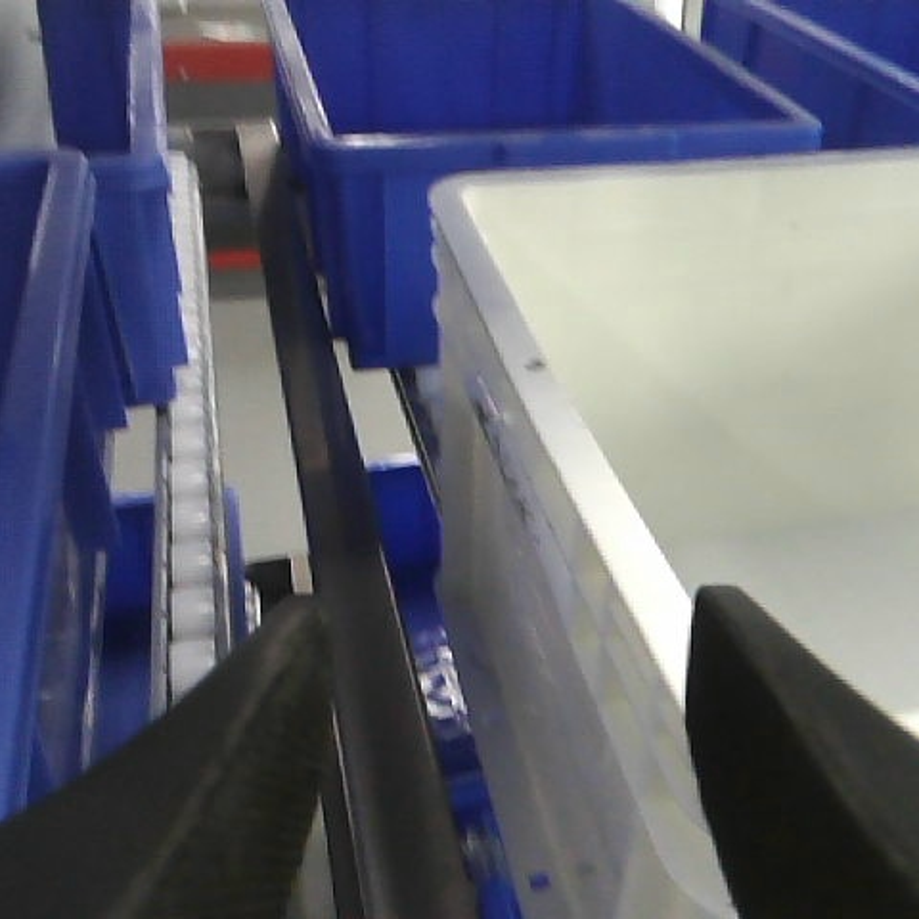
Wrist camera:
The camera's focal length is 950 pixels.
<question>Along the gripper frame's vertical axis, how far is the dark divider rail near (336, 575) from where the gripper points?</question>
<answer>Down 17.9 cm</answer>
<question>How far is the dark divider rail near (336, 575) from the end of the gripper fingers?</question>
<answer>Roughly 37.3 cm</answer>
